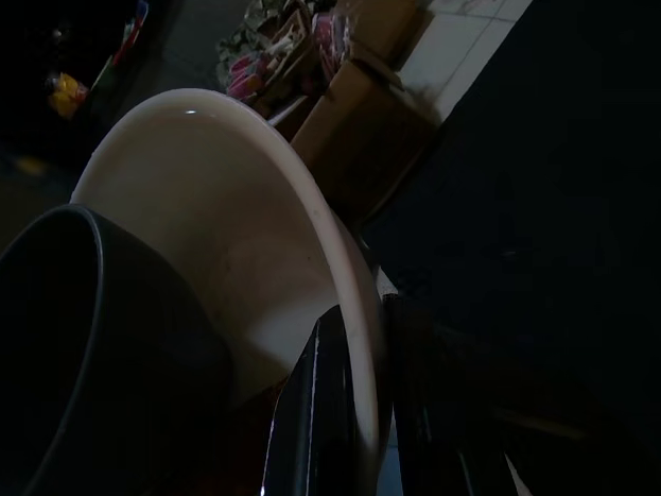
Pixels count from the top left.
Measured from the camera, the surface at <436, 108> sits behind the surface at <66, 473> by 112 cm.
Weighing the surface at <410, 287> against the surface at <63, 484> for camera distance, the nearer is the surface at <63, 484>.
Along the camera's viewing axis, the surface at <435, 15> is 138 cm out.
Relative to the camera, the surface at <385, 79> sits at a depth of 109 cm.
The camera depth at the surface at <272, 354> is 15 cm.
The estimated distance from the surface at <436, 108> to the surface at <435, 15> is 40 cm.
